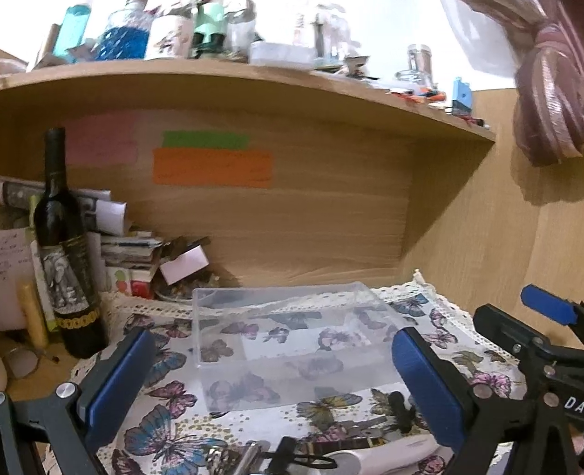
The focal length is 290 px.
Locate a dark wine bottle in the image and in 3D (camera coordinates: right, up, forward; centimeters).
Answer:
(64, 254), at (-25.3, -1.7, 24.5)

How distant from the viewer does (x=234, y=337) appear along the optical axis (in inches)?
15.22

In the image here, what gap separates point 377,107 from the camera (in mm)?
322

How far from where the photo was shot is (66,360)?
265mm

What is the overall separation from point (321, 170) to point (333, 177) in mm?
29

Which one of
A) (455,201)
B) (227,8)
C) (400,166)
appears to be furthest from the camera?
(400,166)

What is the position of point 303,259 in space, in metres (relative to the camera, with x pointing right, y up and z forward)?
(0.022, -0.043, 0.561)

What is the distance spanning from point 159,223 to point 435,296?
52.6 cm

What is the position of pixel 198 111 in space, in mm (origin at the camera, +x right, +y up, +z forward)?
(-152, 211, 425)

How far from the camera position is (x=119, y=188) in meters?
0.416

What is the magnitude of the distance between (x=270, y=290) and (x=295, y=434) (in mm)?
206

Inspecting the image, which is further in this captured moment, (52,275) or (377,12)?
(377,12)

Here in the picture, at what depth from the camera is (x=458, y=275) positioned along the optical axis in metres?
0.462

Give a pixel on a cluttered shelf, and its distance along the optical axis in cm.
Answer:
(227, 72), 23.6 cm

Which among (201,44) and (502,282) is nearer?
(201,44)

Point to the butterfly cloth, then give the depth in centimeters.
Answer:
[162,437], 20.0 centimeters

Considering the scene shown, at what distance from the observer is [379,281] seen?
637mm

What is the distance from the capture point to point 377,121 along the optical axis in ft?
1.388

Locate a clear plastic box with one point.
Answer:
[297, 339]

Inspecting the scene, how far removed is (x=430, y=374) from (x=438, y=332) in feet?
1.438

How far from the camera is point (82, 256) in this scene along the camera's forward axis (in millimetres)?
269
